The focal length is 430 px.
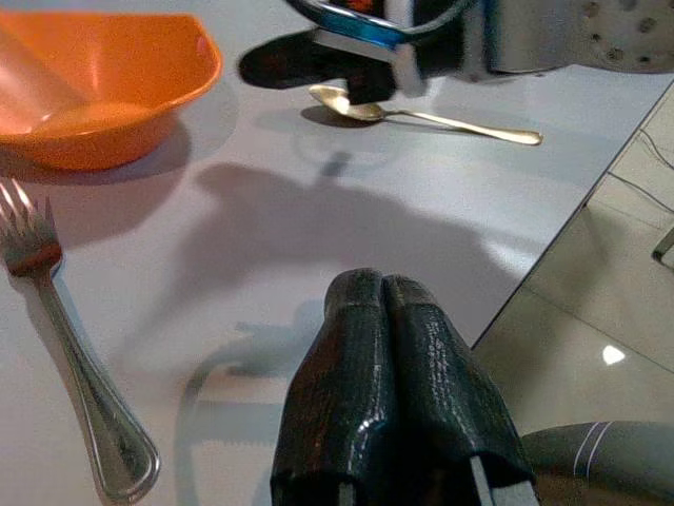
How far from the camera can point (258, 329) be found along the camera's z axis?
19.8 centimetres

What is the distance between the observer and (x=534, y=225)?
26.3 centimetres

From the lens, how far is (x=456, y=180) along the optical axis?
286mm

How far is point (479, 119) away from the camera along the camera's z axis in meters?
0.346

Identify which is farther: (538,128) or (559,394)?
(559,394)

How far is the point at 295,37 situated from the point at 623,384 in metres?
1.081

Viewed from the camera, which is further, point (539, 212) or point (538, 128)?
point (538, 128)

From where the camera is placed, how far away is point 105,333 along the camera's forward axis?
0.619ft

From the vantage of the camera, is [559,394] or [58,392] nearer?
[58,392]

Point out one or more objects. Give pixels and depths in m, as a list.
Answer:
- fork handle (96, 423): 0.161 m
- gold spoon (421, 115): 0.350 m

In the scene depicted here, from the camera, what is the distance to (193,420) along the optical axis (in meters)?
0.169

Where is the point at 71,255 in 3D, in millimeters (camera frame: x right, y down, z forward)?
(-137, 2, 217)

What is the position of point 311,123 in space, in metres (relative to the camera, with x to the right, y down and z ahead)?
(-0.022, -0.096, 0.321)

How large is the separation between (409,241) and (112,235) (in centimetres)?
16.2

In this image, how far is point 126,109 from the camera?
325 millimetres

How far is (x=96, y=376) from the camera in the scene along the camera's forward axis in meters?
0.174

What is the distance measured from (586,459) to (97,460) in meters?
0.371

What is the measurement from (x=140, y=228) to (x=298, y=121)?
0.473ft
